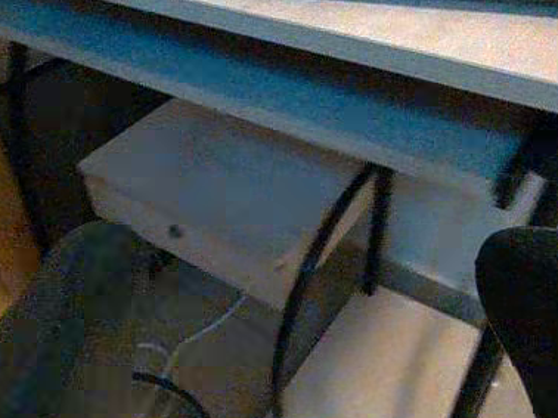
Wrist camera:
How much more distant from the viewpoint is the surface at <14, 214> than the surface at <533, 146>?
How much farther the surface at <14, 214> is than the surface at <533, 146> from the camera: 473 mm.
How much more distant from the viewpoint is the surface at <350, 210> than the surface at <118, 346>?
How much farther the surface at <350, 210> is than the surface at <118, 346> from the camera: 647 mm.
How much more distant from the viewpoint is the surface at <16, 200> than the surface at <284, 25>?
How much farther the surface at <16, 200> is than the surface at <284, 25> from the camera: 476 mm.
